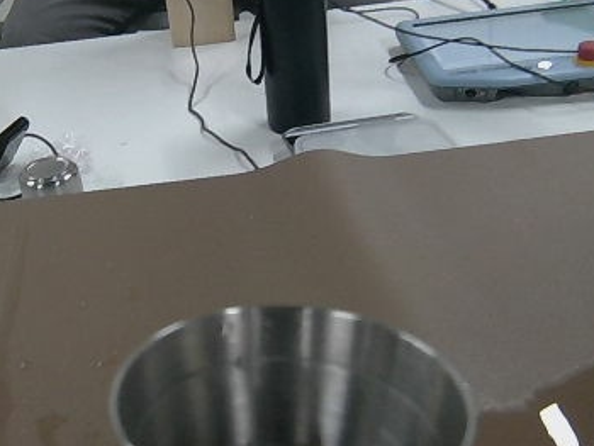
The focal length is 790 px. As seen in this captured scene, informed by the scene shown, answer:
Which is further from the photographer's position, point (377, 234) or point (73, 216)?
point (73, 216)

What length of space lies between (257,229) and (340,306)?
9.6 cm

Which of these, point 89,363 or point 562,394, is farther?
point 89,363

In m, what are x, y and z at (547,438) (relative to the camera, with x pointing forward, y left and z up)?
(0.364, -0.110, -0.095)

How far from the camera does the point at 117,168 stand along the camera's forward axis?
82.3 cm

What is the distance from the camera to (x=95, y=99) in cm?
98.6

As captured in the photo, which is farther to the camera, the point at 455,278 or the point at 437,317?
the point at 455,278

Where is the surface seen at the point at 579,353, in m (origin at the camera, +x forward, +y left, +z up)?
(0.409, -0.139, -0.065)

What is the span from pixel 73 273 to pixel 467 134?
0.49 m

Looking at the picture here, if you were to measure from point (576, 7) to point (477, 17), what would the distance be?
13.1cm

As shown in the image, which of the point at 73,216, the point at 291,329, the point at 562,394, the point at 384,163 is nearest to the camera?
the point at 291,329

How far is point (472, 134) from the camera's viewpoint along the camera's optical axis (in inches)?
33.19

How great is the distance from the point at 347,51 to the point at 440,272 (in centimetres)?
66.4

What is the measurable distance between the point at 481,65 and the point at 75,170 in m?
0.48

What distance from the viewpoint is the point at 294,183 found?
22.11 inches

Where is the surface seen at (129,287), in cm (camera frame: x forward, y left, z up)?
(47.0, 10.1, -3.9)

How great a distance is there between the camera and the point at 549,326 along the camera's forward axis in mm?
428

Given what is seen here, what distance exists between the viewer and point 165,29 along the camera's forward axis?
121.2cm

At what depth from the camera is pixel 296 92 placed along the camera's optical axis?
2.758 ft

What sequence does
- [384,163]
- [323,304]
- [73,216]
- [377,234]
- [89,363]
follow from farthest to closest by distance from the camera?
[384,163] → [73,216] → [377,234] → [323,304] → [89,363]

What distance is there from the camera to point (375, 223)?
1.700ft

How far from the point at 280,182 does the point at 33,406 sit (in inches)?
9.71

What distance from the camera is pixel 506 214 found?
520 mm
